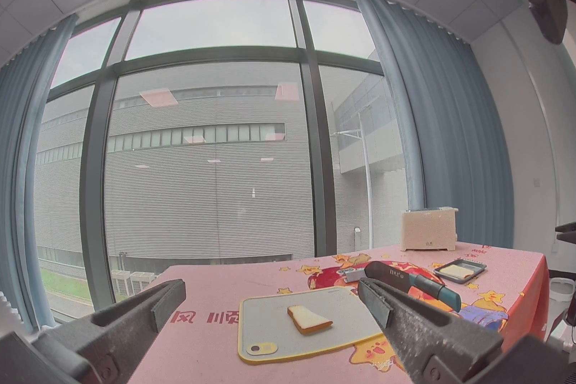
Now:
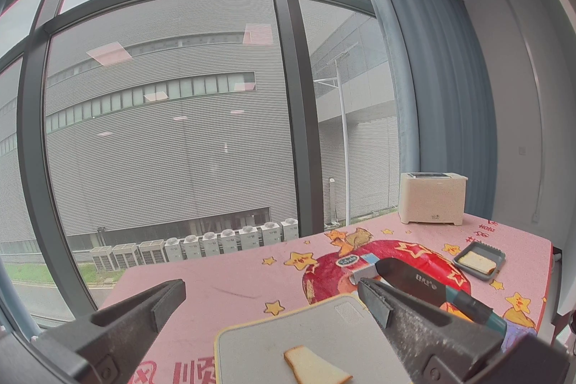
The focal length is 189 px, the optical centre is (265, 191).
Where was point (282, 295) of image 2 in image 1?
[291, 285]
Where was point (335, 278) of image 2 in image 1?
[333, 279]
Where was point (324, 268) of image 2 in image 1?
[326, 274]
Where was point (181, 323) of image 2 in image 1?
[216, 294]
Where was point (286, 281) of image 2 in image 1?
[296, 279]
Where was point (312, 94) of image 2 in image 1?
[329, 146]
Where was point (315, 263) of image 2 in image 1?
[319, 271]
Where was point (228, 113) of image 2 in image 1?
[257, 160]
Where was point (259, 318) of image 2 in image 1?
[273, 295]
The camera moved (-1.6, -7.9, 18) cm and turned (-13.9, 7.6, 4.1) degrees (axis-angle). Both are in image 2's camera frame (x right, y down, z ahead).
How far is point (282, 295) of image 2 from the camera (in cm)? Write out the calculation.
In image 1: (291, 285)
Lens distortion: too large to triangulate
Depth ≈ 34.2 cm
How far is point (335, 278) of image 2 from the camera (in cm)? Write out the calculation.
In image 1: (333, 279)
Lens distortion: too large to triangulate
Depth ≈ 37.2 cm
